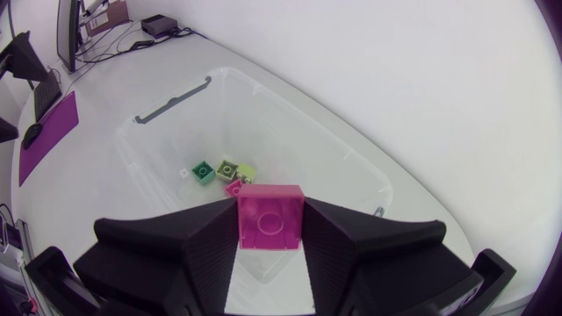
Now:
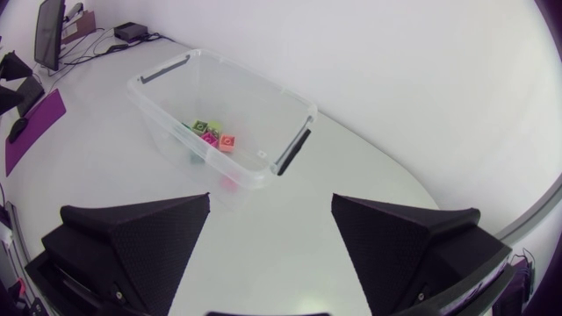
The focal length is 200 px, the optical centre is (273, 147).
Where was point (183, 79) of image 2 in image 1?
[203, 110]
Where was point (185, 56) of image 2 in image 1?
[205, 79]
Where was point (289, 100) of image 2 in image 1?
[354, 170]
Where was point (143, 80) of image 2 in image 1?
[140, 120]
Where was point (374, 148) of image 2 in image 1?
[430, 197]
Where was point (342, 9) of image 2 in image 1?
[420, 20]
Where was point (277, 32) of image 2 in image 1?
[333, 39]
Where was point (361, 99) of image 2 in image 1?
[428, 139]
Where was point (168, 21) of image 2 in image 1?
[200, 15]
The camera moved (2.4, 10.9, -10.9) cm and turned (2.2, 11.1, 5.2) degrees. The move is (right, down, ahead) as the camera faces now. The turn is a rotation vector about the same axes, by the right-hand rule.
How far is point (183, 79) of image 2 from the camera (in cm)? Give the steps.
In image 1: (203, 110)
Lens distortion: too large to triangulate
Depth: about 37.1 cm
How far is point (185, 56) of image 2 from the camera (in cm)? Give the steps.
In image 1: (205, 79)
Lens distortion: too large to triangulate
Depth: about 34.8 cm
